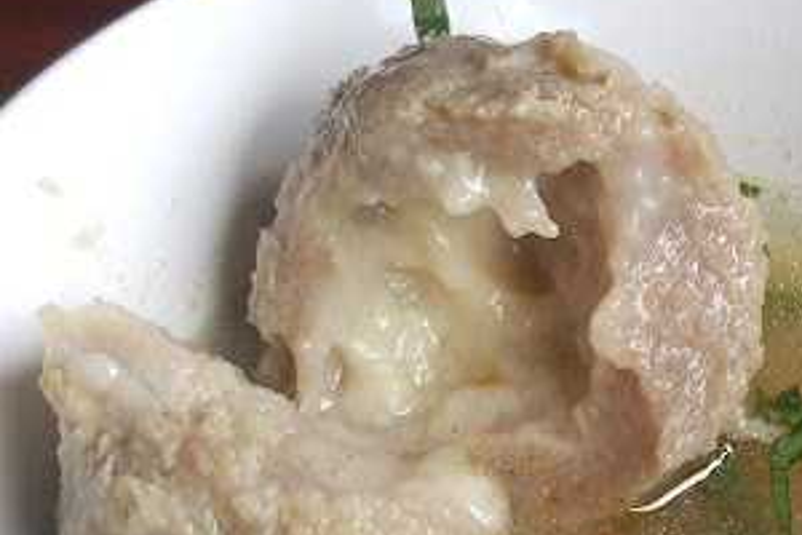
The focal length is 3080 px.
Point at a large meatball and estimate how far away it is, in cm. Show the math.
Location: (514, 268)
Opposite edges: (284, 183), (760, 354)
Size in pixels = sqrt((760 - 284)^2 + (354 - 183)^2) = 506 px
Actual size: about 5.8 cm
Depth = focal length * actual size / size in pixels = 3080 * 5.8 / 506 = 35.3 cm
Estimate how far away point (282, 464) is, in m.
0.321
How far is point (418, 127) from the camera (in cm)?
34.4
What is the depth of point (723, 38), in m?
0.396
